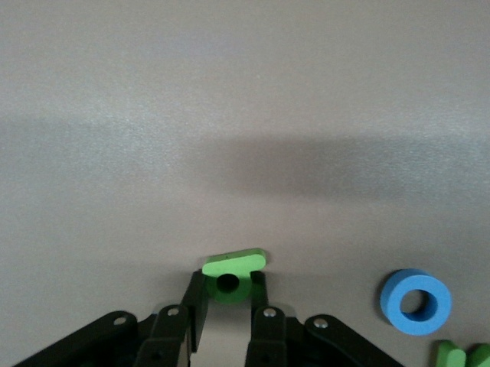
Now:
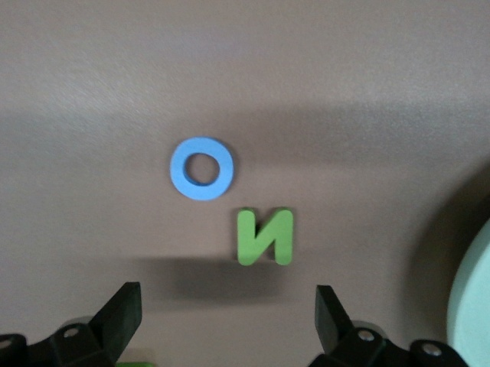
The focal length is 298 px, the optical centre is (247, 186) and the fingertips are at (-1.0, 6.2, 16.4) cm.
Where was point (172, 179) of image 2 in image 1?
[388, 311]
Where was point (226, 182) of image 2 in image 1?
[442, 319]
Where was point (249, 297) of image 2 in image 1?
out of view
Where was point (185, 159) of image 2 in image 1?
[404, 294]
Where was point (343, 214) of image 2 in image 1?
out of view
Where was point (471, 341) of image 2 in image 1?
out of view
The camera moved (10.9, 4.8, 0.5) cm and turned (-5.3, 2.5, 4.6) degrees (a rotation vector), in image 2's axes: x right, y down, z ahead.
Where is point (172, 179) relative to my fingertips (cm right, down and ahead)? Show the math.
Same point in image 1: (388, 311)
Lens distortion: small
Corrected for the turn = (388, 311) rotated by (5.3, -2.5, -4.6) degrees = (376, 267)
Shift in x = 376 - 172 = 204 px
Pixels from centre = 376 - 247 = 129 px
Depth = (focal length * move right - pixels from centre * move ahead) / shift = (298 * 10.9 - 129 * 0.5) / 204 = (3248.2 - 64.5) / 204 = 3183.7 / 204 = 15.6 cm
Right of the camera = (x - centre x) * depth / focal length = (172 - 247) * 15.6 / 298 = -3.9 cm
Down from the camera = (y - centre y) * depth / focal length = (179 - 186) * 15.6 / 298 = -0.4 cm
From the fingertips = (right, down, depth) - fingertips = (-3.9, -0.4, 15.6) - (-1.0, 6.2, 16.4) = (-2.9, -6.6, -0.8) cm
Between the fingers? no
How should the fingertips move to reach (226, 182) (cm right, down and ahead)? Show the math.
Same point in image 1: (442, 319)
Lens distortion: small
Corrected for the turn = (442, 319) rotated by (5.3, -2.5, -4.6) degrees = (426, 270)
Shift in x = 426 - 226 = 200 px
Pixels from centre = 426 - 247 = 179 px
Depth = (focal length * move right - pixels from centre * move ahead) / shift = (298 * 10.9 - 179 * 0.5) / 200 = (3248.2 - 89.5) / 200 = 3158.7 / 200 = 15.8 cm
Right of the camera = (x - centre x) * depth / focal length = (226 - 247) * 15.8 / 298 = -1.1 cm
Down from the camera = (y - centre y) * depth / focal length = (182 - 186) * 15.8 / 298 = -0.2 cm
From the fingertips = (right, down, depth) - fingertips = (-1.1, -0.2, 15.8) - (-1.0, 6.2, 16.4) = (-0.1, -6.4, -0.6) cm
Between the fingers? no
